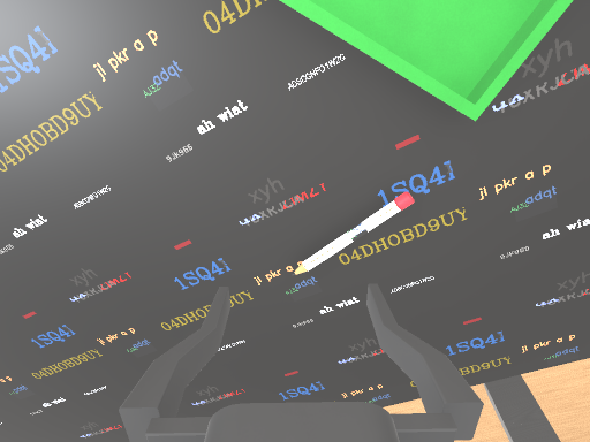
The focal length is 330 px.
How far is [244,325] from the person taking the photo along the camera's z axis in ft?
0.903

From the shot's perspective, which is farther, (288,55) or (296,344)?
(296,344)

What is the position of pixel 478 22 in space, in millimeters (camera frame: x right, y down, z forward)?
(87, -94, 156)

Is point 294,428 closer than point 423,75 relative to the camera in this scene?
Yes

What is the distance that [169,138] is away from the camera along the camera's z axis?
0.194 meters

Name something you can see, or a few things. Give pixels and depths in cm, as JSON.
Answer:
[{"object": "pencil", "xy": [356, 231], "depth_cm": 21.4}]

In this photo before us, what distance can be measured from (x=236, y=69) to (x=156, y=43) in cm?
4.2

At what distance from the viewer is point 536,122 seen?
182 millimetres

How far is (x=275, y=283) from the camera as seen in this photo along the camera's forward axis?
25.0 centimetres

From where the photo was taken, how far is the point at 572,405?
1.613m

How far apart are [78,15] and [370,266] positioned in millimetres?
224

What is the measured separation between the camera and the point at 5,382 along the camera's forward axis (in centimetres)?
33.3

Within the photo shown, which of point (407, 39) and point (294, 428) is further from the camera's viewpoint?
point (407, 39)

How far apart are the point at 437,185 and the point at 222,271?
0.160 m

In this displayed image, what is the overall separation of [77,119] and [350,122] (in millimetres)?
158

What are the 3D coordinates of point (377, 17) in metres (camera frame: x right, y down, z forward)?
(0.039, -0.097, 0.157)

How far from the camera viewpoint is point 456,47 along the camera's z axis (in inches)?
6.38

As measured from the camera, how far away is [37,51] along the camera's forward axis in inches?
6.80
